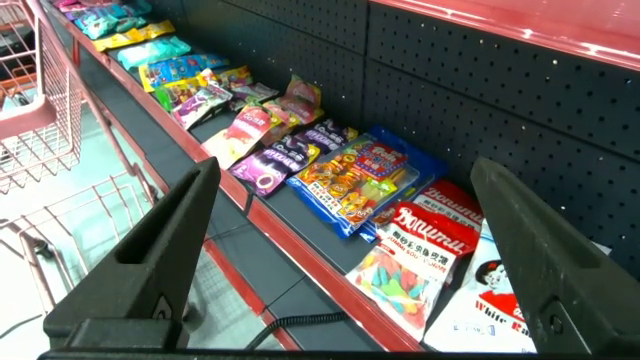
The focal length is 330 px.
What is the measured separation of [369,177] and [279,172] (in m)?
0.17

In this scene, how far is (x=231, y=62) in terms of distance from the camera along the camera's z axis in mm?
1023

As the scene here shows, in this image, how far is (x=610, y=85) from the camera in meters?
0.38

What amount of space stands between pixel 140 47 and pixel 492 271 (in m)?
1.13

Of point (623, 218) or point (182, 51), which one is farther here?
point (182, 51)

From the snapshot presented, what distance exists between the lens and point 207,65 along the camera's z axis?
3.231 feet

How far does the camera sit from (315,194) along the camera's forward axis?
55.3cm

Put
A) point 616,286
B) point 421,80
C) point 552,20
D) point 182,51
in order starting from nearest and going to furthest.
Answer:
point 616,286 < point 552,20 < point 421,80 < point 182,51

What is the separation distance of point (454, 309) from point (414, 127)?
339mm

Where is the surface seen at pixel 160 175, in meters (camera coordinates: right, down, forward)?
(-0.604, -0.020, 1.249)

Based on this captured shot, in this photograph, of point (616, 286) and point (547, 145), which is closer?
point (616, 286)

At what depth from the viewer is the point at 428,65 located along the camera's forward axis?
1.775 feet

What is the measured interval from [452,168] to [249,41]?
0.64m

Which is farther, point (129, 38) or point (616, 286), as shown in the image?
point (129, 38)

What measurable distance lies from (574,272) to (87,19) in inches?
62.61

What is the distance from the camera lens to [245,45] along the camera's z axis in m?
0.94

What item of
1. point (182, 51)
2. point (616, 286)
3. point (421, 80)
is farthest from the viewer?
point (182, 51)

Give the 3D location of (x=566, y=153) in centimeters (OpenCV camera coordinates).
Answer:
(33.8, -3.8, 45.4)

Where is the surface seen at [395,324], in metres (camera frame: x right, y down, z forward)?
(0.097, 0.186, 0.429)

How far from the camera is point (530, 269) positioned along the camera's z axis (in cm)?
9.3

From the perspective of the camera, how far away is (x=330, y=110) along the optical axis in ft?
2.60

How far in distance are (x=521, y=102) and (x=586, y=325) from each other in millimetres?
473

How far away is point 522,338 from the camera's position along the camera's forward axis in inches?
15.04
